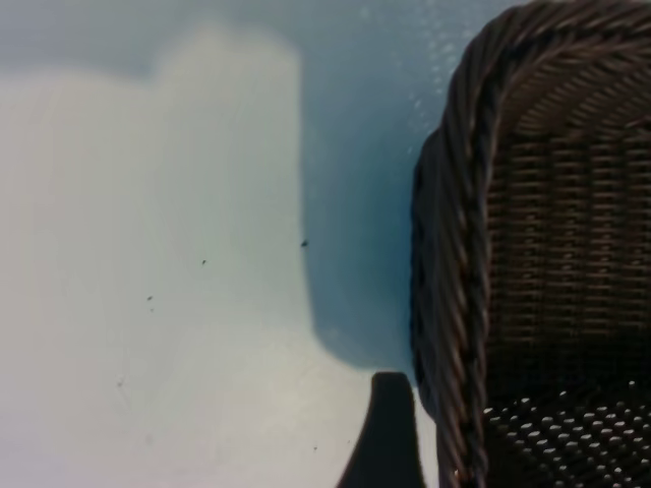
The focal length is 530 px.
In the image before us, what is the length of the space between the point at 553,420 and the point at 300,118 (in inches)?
6.26

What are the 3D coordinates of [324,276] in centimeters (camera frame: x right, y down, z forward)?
(-0.3, 1.8, 20.5)

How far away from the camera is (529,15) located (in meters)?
0.15

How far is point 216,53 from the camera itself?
0.19 m

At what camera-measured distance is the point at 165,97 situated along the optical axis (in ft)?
0.60

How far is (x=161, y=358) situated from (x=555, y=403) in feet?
0.52

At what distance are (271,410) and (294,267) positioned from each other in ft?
0.19

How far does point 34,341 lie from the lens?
0.18 m

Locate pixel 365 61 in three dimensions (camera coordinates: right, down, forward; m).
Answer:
(0.013, -0.064, 0.200)

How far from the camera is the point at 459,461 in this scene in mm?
155

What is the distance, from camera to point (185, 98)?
185 millimetres

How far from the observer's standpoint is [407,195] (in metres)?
0.21

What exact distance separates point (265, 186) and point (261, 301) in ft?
0.14

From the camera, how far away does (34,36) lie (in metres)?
0.17

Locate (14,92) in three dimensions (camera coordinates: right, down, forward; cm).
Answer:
(-10.2, -4.5, 17.0)

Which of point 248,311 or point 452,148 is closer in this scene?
point 452,148

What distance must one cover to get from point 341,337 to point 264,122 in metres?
0.09

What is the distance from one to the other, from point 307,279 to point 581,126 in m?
0.12

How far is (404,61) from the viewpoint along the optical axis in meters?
0.20

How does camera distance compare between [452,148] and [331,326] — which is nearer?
[452,148]
